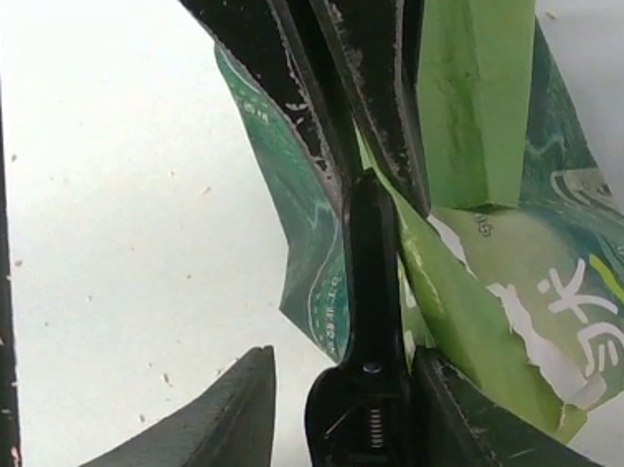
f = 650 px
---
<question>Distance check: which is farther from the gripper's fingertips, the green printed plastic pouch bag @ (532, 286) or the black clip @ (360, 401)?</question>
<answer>the green printed plastic pouch bag</answer>
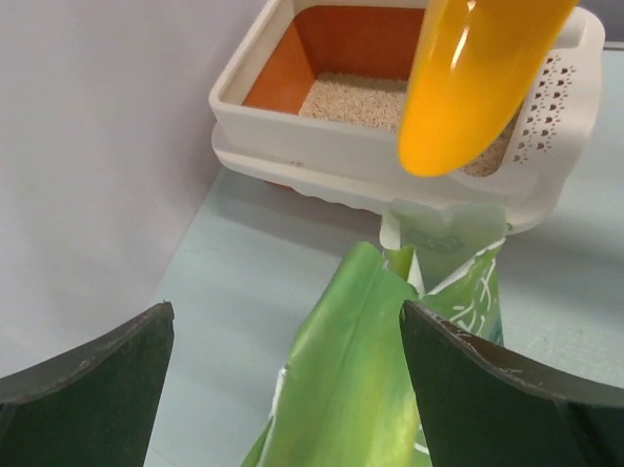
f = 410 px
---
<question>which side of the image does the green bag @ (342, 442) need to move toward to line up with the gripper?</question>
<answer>left</answer>
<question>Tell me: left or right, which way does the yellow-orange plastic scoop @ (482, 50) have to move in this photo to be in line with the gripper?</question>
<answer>left</answer>
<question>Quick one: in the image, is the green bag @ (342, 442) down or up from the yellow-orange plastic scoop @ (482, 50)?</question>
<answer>down</answer>
